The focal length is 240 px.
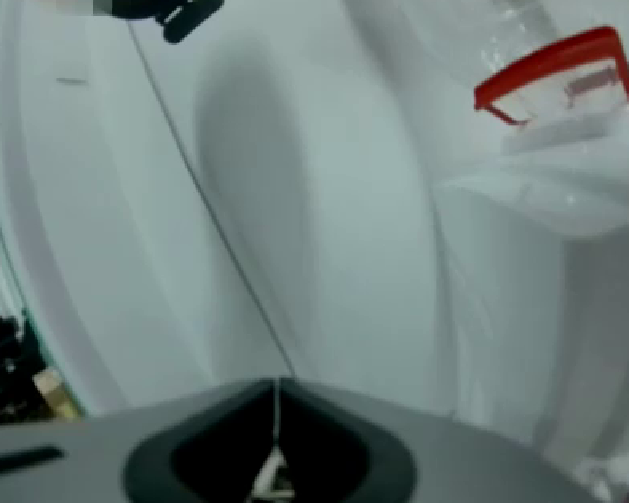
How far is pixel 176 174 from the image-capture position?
0.412 meters

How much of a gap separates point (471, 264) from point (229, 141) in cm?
40.6

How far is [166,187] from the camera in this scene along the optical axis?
426 mm

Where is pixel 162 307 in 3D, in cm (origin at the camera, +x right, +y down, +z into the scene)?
(-37.4, 13.8, 51.1)

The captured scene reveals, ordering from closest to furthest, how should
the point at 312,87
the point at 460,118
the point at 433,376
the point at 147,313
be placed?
the point at 460,118 < the point at 312,87 < the point at 433,376 < the point at 147,313

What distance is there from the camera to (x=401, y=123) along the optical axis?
11.55 inches

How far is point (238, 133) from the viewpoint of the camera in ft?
1.168

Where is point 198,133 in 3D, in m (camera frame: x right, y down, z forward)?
(-0.198, -0.214, 0.373)

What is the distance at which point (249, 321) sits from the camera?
464 millimetres

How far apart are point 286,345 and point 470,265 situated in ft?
1.132

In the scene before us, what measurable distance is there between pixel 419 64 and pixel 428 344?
15.59 inches

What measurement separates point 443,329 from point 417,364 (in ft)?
0.264

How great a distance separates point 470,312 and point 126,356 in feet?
2.180

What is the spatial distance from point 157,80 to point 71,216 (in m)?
0.336

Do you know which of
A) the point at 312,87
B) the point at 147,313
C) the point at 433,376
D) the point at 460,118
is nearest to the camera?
the point at 460,118

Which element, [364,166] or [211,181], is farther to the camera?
[211,181]

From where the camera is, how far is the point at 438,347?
0.361m

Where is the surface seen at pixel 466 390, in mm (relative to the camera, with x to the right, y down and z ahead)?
(267, 229, 350)

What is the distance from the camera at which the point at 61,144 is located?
1.109 feet

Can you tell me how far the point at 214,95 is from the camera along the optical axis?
345 millimetres

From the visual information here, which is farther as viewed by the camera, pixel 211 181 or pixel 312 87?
pixel 211 181

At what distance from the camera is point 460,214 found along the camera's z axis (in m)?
0.295
